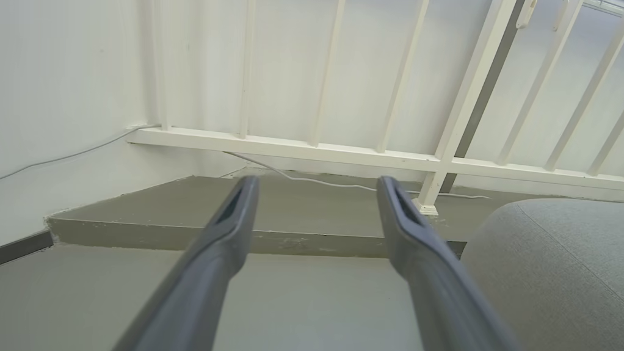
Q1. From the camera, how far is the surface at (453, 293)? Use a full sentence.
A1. The camera is separated from the surface at (453, 293) by 6.7 cm.

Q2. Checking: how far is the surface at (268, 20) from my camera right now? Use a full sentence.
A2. From the viewpoint of this photo, the surface at (268, 20) is 85.1 cm away.

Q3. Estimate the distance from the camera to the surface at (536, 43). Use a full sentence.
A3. The surface at (536, 43) sits 91.2 cm from the camera.

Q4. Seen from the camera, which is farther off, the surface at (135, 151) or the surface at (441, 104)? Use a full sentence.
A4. Checking the surface at (135, 151) against the surface at (441, 104), the farther from the camera turns out to be the surface at (441, 104).

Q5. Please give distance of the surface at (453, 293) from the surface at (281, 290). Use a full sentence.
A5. The distance separating the surface at (453, 293) and the surface at (281, 290) is roughly 67.6 cm.

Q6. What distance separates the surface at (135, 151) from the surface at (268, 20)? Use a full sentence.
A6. The real-world distance between the surface at (135, 151) and the surface at (268, 20) is approximately 52.1 cm.

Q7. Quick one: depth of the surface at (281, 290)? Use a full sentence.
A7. The surface at (281, 290) lies at roughly 69.1 cm from the camera.

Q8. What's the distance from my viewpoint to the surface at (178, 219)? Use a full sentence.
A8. The surface at (178, 219) has a depth from the camera of 72.9 cm.

